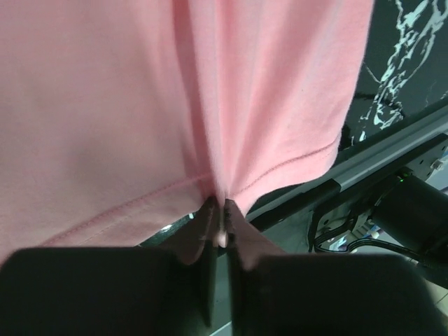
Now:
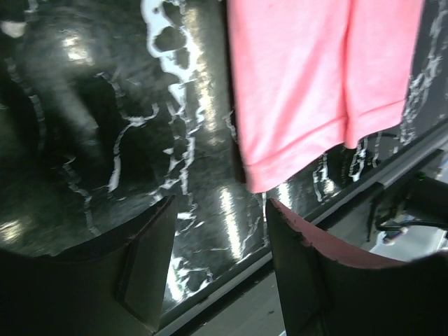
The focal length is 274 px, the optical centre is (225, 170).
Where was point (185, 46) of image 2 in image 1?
out of view
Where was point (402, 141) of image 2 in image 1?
[377, 122]
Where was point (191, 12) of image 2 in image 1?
out of view
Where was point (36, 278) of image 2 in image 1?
on the gripper
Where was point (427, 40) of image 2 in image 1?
out of view
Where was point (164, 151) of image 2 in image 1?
out of view
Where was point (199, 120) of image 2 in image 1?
out of view
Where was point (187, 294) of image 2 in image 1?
out of view
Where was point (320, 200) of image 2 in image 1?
hidden
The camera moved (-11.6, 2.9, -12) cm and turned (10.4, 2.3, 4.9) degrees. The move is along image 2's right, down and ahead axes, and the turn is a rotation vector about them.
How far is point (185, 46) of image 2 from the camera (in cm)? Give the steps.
Same point in image 1: out of view, so can't triangulate
Depth by eye ≈ 13.8 cm
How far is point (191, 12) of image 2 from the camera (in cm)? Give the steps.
Same point in image 1: out of view, so can't triangulate
Depth by eye ≈ 13.4 cm
